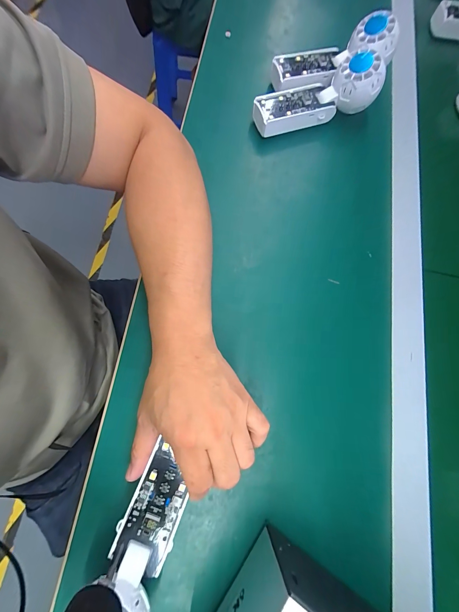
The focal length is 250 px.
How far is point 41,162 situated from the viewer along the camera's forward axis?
7.68 inches

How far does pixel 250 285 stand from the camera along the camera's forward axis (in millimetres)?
294

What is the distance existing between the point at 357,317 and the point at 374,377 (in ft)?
0.22

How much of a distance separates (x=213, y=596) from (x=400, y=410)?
0.25 metres

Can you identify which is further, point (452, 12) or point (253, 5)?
point (452, 12)

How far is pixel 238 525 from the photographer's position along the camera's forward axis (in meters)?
0.23

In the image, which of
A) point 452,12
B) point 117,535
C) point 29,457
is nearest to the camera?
point 117,535

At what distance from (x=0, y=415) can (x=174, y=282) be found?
21.7 centimetres

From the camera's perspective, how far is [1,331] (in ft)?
0.71

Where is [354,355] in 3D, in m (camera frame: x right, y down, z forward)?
(0.141, 0.056, 0.280)

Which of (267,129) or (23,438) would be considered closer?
(23,438)

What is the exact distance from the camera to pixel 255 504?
239 mm

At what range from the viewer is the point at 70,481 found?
38.7 cm

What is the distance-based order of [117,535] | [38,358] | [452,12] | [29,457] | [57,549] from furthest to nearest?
[452,12]
[57,549]
[29,457]
[38,358]
[117,535]

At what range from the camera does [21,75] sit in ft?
0.53

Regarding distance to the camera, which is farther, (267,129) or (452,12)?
(452,12)

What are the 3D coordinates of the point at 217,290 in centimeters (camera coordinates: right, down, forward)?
(-1.4, -1.8, 28.6)

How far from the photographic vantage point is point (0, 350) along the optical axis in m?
0.22

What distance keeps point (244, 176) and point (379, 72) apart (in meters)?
0.20

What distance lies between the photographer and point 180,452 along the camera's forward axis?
0.602 ft

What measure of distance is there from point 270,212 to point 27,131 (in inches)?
9.67

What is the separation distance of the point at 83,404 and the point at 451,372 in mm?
760

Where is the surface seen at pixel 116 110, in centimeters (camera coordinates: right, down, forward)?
(-10.0, -17.4, 22.1)
